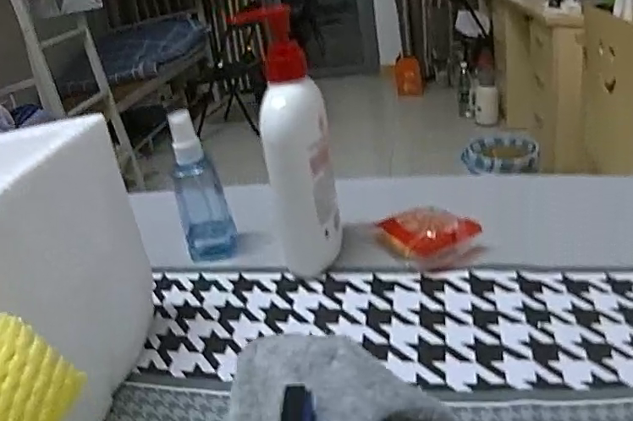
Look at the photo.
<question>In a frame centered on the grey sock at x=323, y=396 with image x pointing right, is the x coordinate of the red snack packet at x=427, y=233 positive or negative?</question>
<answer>positive</answer>
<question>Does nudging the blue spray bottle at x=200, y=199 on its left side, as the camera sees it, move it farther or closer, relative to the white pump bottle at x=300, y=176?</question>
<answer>closer</answer>
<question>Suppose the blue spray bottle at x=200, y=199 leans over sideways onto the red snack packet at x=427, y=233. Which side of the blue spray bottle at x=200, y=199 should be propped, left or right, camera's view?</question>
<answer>right</answer>
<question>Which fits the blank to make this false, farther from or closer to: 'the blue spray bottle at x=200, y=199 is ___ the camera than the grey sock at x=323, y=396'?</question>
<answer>closer to</answer>
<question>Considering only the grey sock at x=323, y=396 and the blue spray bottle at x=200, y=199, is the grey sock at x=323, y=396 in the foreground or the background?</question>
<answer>the foreground</answer>
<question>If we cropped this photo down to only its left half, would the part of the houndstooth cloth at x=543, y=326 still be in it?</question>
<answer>no</answer>
